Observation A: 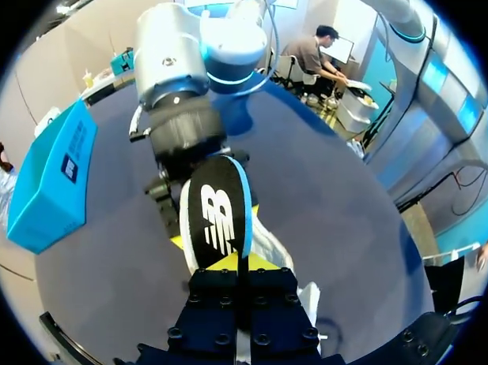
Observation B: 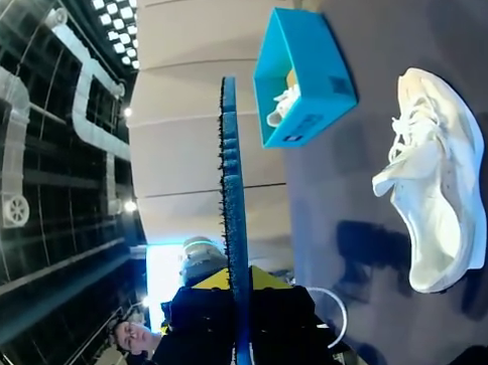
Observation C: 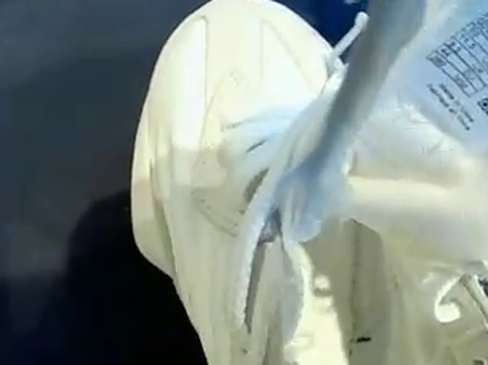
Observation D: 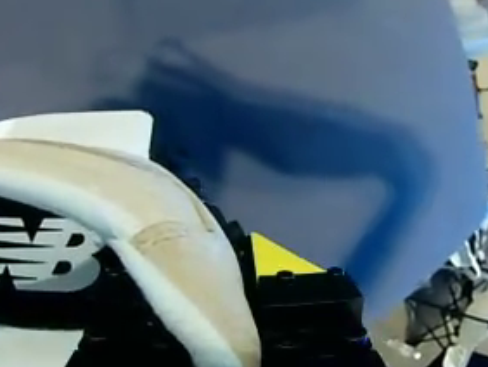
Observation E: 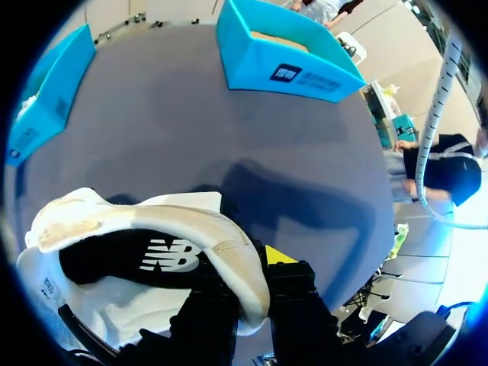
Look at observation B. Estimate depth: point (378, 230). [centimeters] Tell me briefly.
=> I'd say 36.6 centimetres.
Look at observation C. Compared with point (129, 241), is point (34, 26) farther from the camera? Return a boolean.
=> true
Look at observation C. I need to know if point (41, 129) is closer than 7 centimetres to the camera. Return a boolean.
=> false
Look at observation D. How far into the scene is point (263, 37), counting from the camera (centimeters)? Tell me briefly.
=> About 42.7 centimetres.
